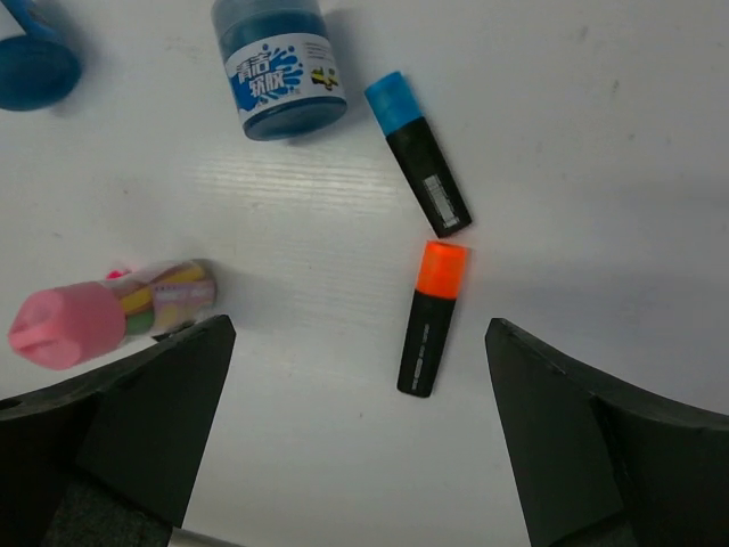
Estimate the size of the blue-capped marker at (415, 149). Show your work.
Actual size ≈ 10.4 cm
Edges: (381, 80), (457, 232)
Size in pixels = √((457 - 381)² + (232 - 80)²) = 170 px
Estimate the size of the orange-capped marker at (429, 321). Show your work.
Actual size ≈ 10.4 cm
Edges: (411, 395), (449, 244)
Size in pixels = √((449 - 411)² + (395 - 244)²) = 156 px
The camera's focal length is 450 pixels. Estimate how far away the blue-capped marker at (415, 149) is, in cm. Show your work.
Distance = focal length × actual size / size in pixels = 450 × 10.4 / 170 = 27.5 cm
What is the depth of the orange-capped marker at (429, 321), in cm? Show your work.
Distance = focal length × actual size / size in pixels = 450 × 10.4 / 156 = 30.0 cm
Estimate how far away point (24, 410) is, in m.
0.071
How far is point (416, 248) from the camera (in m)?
0.296
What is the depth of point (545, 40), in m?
0.260
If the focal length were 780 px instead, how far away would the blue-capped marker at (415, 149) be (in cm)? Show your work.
Distance = focal length × actual size / size in pixels = 780 × 10.4 / 170 = 47.7 cm
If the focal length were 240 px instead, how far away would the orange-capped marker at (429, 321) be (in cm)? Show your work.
Distance = focal length × actual size / size in pixels = 240 × 10.4 / 156 = 16.0 cm
